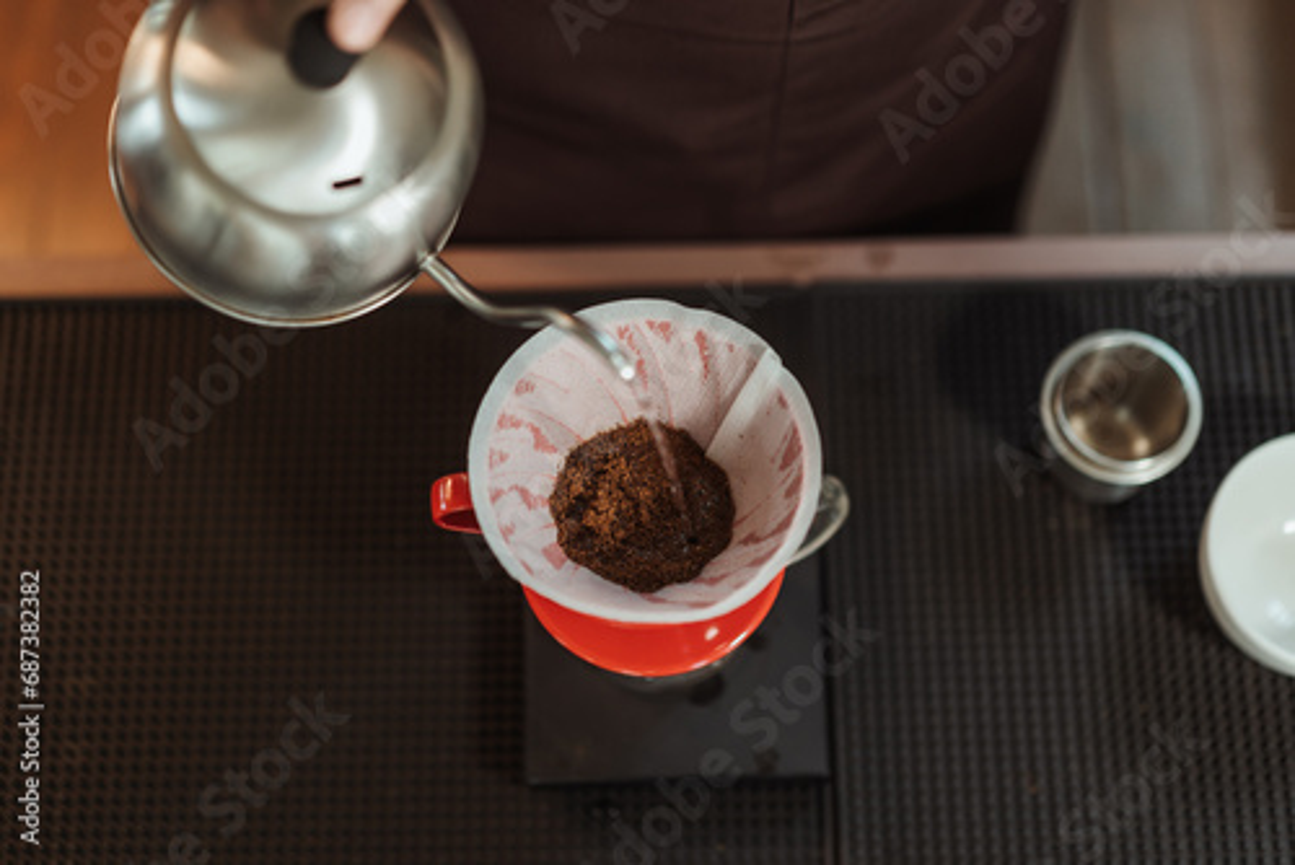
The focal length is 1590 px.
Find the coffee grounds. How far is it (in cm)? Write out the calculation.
Position in the image: (641, 508)
Edges: (555, 485), (731, 532)
Apparent span = sqrt((731 - 555)**2 + (532 - 485)**2) = 182 px
Actual span ~ 6.3 cm
Distance = focal length * actual span / apparent span = 1590 * 6.3 / 182 = 55.0 cm
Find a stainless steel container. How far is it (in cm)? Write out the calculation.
Position in the image: (1117, 413)
Edges: (1073, 490), (1159, 340)
Apparent span = sqrt((1159 - 1073)**2 + (490 - 340)**2) = 173 px
Actual span ~ 7.3 cm
Distance = focal length * actual span / apparent span = 1590 * 7.3 / 173 = 67.1 cm
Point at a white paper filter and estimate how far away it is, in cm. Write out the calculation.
Position in the image: (682, 397)
Edges: (470, 457), (819, 446)
Apparent span = sqrt((819 - 470)**2 + (457 - 446)**2) = 349 px
Actual span ~ 11.8 cm
Distance = focal length * actual span / apparent span = 1590 * 11.8 / 349 = 53.8 cm
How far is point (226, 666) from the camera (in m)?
0.663
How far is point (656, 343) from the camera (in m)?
0.541
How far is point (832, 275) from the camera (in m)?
0.716
